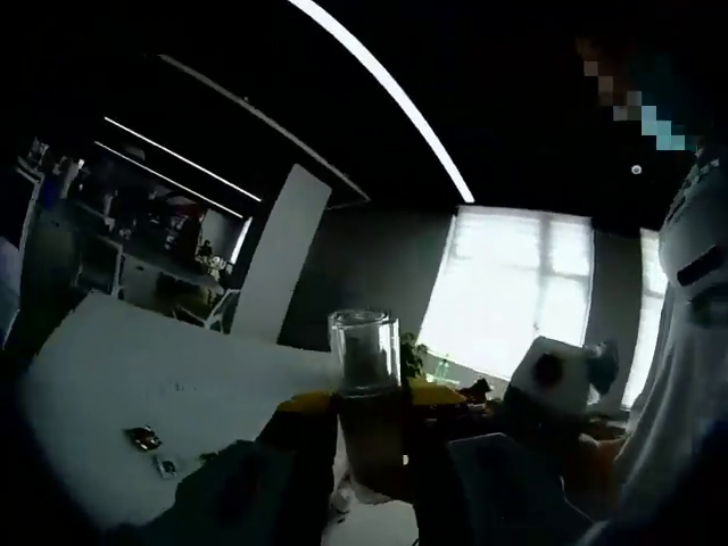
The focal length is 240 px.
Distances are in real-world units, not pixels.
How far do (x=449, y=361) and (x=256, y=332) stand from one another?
93.97 inches

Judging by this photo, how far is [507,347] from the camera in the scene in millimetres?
2007

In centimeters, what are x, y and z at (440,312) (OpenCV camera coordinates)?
(81.3, 45.0, 259.2)

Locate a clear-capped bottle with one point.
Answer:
(367, 386)

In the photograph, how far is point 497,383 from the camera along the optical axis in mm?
1920

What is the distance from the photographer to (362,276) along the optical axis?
3318 millimetres

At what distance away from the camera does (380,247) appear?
3.31 m

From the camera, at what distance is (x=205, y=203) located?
5.05 m

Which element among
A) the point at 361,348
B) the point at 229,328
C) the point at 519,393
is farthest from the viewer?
the point at 229,328

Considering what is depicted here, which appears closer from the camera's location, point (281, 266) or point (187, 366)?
point (187, 366)

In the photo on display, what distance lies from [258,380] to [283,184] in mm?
2636

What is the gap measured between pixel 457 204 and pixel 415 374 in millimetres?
2436

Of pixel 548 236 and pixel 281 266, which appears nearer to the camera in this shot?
pixel 548 236

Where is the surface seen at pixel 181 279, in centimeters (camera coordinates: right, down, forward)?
(-181.7, 6.9, 181.4)

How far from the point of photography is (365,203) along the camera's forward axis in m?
3.79

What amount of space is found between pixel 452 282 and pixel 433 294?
25.3 cm

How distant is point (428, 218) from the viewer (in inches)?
118.97

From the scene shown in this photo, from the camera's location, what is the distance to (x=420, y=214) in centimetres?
311.2
